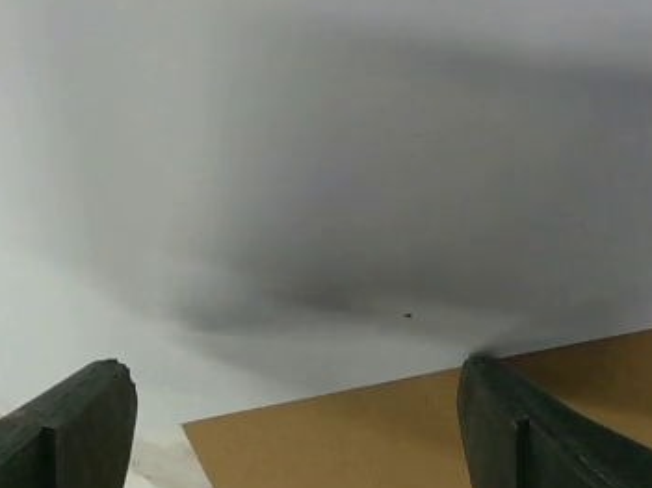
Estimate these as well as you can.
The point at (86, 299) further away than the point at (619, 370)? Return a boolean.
true
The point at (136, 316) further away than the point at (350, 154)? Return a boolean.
true
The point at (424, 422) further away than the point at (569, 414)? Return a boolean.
true
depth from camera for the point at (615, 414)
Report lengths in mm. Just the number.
145
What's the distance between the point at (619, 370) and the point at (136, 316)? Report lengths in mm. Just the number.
116
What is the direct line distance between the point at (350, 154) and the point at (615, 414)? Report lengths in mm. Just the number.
75
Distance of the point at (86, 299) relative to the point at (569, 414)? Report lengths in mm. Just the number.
130
